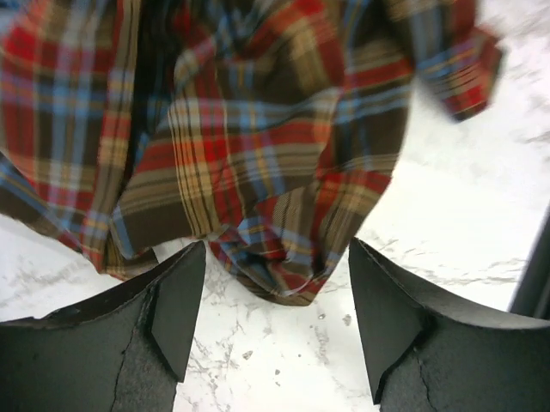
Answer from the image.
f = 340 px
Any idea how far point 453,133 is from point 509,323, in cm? 30
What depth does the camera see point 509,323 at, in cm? 6
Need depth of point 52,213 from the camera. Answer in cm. 28
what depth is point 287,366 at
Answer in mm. 328
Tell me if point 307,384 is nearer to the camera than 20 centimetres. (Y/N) N.
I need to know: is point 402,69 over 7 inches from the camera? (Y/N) Y.
